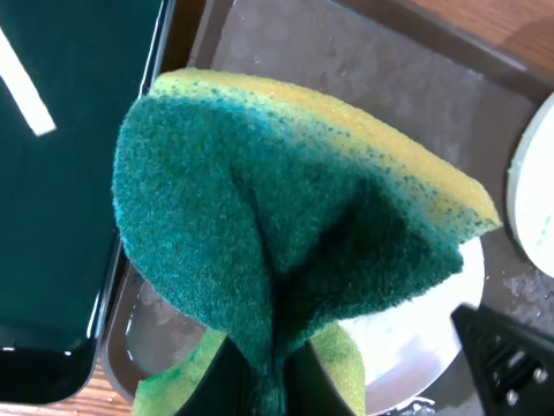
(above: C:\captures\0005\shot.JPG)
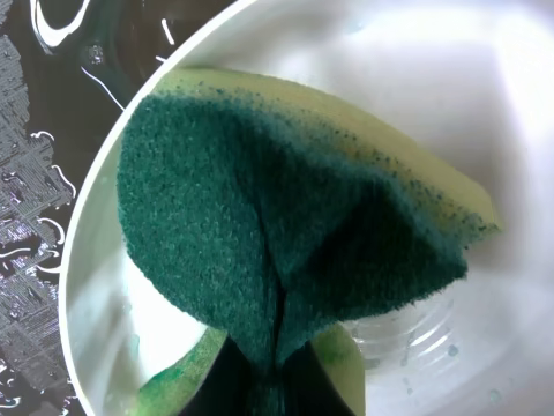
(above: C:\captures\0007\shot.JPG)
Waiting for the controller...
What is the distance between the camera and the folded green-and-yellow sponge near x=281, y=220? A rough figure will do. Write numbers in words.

Eight centimetres.

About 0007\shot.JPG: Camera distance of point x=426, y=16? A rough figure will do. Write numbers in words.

Nine centimetres.

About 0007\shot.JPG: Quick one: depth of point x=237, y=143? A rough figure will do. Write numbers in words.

Eight centimetres.

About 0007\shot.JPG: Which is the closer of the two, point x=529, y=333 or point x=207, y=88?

Point x=207, y=88.

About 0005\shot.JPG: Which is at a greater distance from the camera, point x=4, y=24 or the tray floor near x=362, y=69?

The tray floor near x=362, y=69.

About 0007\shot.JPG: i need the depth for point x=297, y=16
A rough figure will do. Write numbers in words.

Nine centimetres.

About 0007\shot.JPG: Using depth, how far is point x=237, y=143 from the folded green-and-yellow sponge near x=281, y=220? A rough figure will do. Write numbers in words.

Two centimetres.

